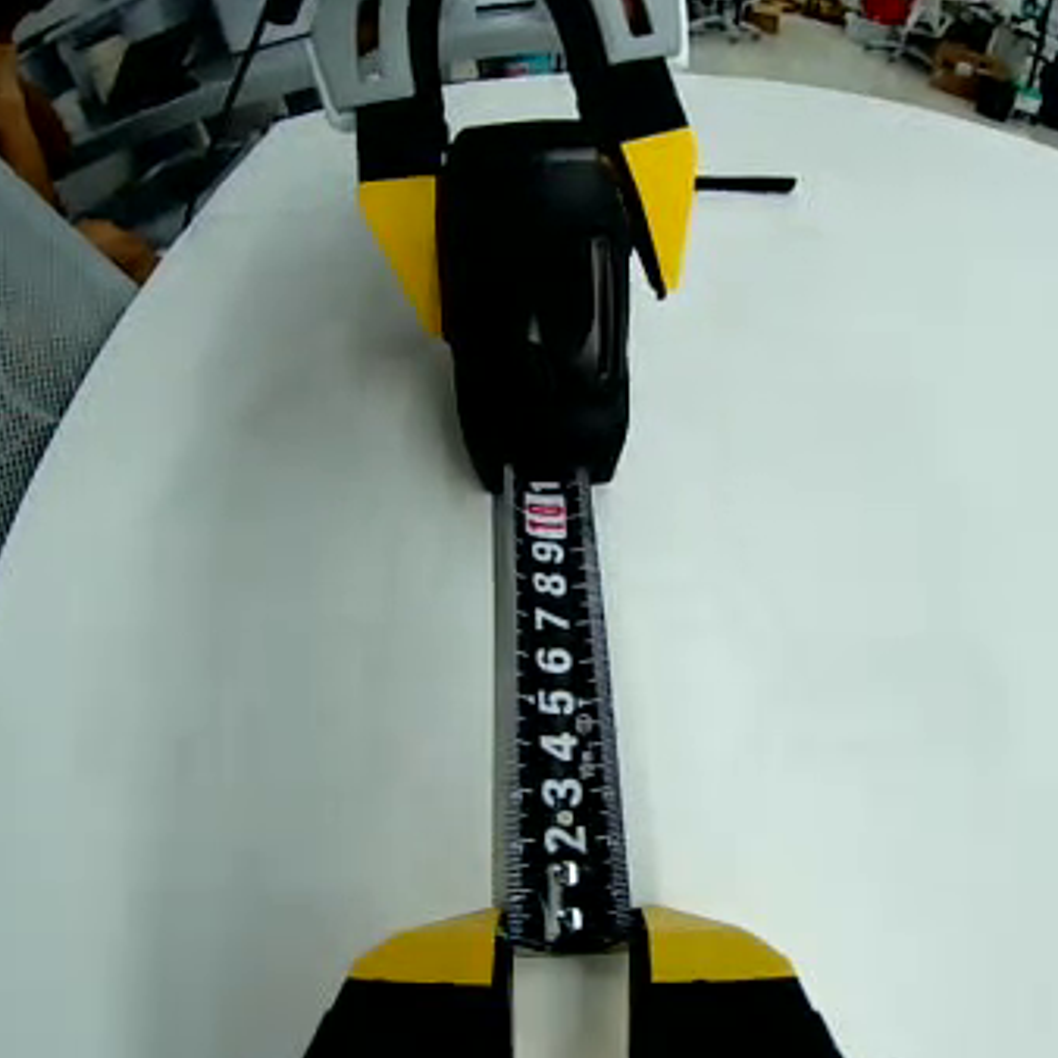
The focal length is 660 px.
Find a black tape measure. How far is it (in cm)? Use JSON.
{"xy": [561, 862], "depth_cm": 12.1}
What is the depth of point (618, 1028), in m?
0.113
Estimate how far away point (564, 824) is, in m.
0.125
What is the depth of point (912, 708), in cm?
14.5
